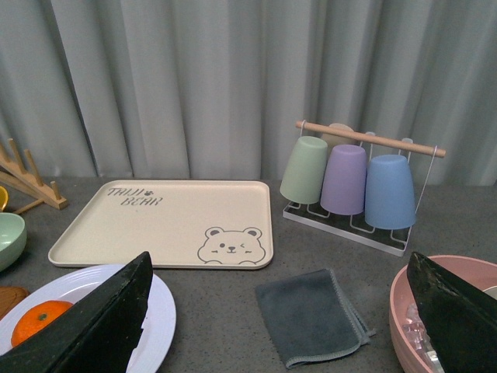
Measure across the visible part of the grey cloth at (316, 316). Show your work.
Real span ≈ 12.3 cm
Edges: (267, 329), (352, 307)
Span in pixels = sqrt((352 - 267)^2 + (329 - 307)^2) = 88 px
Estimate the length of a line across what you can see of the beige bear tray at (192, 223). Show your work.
Real span ≈ 38.6 cm
Edges: (72, 222), (271, 225)
Span in pixels = sqrt((271 - 72)^2 + (225 - 222)^2) = 199 px
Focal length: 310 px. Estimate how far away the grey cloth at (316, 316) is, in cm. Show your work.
Distance = focal length * real span / span in pixels = 310 * 12.3 / 88 = 43.3 cm
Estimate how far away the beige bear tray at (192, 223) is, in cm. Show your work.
Distance = focal length * real span / span in pixels = 310 * 38.6 / 199 = 60.1 cm
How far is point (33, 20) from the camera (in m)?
0.584
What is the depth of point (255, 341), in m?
0.394
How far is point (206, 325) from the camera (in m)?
0.414
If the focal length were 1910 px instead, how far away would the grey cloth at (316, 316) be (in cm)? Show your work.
Distance = focal length * real span / span in pixels = 1910 * 12.3 / 88 = 267.0 cm
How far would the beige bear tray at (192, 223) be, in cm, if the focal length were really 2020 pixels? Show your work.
Distance = focal length * real span / span in pixels = 2020 * 38.6 / 199 = 391.8 cm
